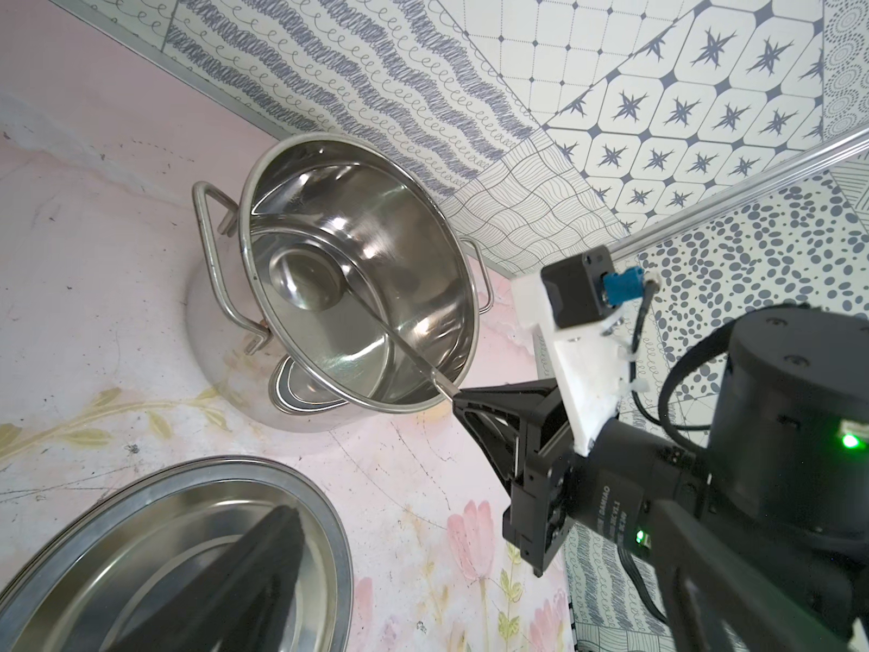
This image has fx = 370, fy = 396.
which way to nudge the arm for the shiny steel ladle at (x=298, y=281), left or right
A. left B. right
A
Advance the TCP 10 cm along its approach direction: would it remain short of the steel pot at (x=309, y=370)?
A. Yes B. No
A
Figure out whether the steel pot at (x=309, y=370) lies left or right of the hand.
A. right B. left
B
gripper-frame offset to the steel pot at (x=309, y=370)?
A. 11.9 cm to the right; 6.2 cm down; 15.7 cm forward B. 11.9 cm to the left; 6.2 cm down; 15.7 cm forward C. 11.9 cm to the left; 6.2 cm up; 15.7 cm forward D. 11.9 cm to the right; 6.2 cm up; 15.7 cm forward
B
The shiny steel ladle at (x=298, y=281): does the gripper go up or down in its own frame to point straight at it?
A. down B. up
A
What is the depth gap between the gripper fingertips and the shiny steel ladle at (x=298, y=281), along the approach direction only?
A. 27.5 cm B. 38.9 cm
A
